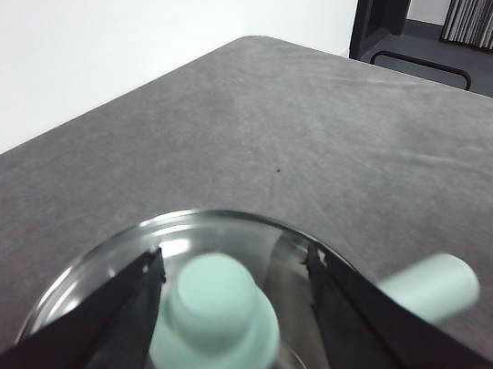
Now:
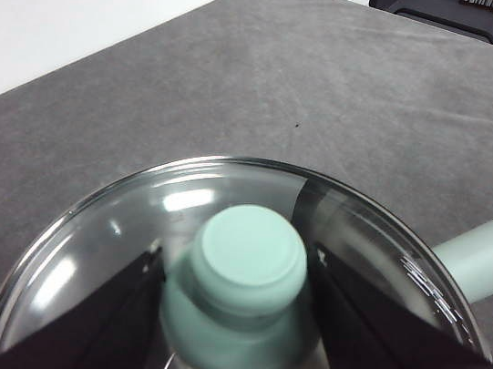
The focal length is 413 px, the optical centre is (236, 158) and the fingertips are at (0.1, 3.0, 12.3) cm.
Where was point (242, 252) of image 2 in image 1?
[209, 289]
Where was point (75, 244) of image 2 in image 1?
[80, 289]
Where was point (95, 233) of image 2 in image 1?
[96, 279]
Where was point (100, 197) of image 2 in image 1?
[99, 249]
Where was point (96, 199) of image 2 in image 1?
[96, 251]
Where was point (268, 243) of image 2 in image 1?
[228, 282]
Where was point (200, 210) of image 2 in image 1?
[183, 257]
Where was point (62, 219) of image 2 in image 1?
[68, 270]
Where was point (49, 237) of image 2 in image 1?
[59, 285]
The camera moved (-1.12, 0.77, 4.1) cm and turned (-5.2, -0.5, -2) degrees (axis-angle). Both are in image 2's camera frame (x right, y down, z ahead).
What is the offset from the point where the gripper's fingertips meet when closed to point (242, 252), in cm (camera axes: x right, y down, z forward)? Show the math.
Match in image 1: (209, 289)
Lens distortion: small
Corrected for the turn = (209, 289) rotated by (5.2, 0.5, 2) degrees = (209, 248)
Disparity in x = 209 − 242 = -33 px
Pixels from centre = 209 − 236 = -27 px
Depth = (focal length × move right − pixels from centre × move ahead) / disparity = (413 × (-1.12) − (-27) × 4.1) / (-33) = (-462.56 − (-110.7)) / (-33) = -351.86 / (-33) = 10.7 cm
Right of the camera = (x − centre x) × depth / focal length = (242 − 236) × 10.7 / 413 = 0.2 cm
Down from the camera = (y − centre y) × depth / focal length = (252 − 158) × 10.7 / 413 = 2.4 cm
From the fingertips = (right, down, depth) − fingertips = (0.2, 2.4, 10.7) − (0.1, 3.0, 12.3) = (0.1, -0.6, -1.6) cm
Between the fingers? maybe
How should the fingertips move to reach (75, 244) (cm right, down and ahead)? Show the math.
Match in image 1: (80, 289)
Lens distortion: small
Corrected for the turn = (80, 289) rotated by (5.2, 0.5, 2) degrees = (84, 243)
Disparity in x = 84 − 75 = 9 px, too small to triangulate
Depth by eye ≈ 15.9 cm
Right of the camera = (x − centre x) × depth / focal length = (75 − 236) × 15.9 / 413 = -6.2 cm
Down from the camera = (y − centre y) × depth / focal length = (244 − 158) × 15.9 / 413 = 3.3 cm
From the fingertips = (right, down, depth) − fingertips = (-6.2, 3.3, 15.9) − (0.1, 3.0, 12.3) = (-6.3, 0.3, 3.6) cm
Between the fingers? no
